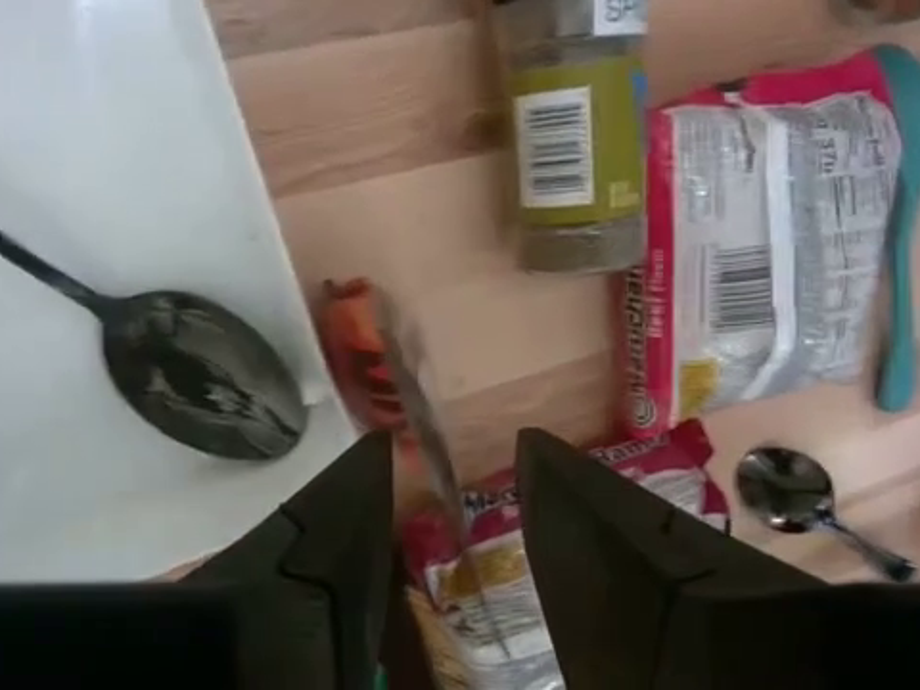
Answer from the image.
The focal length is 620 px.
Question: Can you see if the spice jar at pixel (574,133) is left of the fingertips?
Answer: No

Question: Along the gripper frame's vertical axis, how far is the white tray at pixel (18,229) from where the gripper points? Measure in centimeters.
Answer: up: 3

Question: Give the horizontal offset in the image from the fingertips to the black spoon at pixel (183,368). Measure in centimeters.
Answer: left: 8

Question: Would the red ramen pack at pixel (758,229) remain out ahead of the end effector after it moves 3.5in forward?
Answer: Yes

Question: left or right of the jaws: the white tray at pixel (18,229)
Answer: left

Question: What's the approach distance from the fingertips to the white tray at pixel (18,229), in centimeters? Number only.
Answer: 8

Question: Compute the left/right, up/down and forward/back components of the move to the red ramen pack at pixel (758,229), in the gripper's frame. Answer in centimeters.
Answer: right: 11, up: 2 and forward: 12

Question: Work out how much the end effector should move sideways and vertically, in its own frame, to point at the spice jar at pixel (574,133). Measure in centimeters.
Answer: right: 4 and up: 5

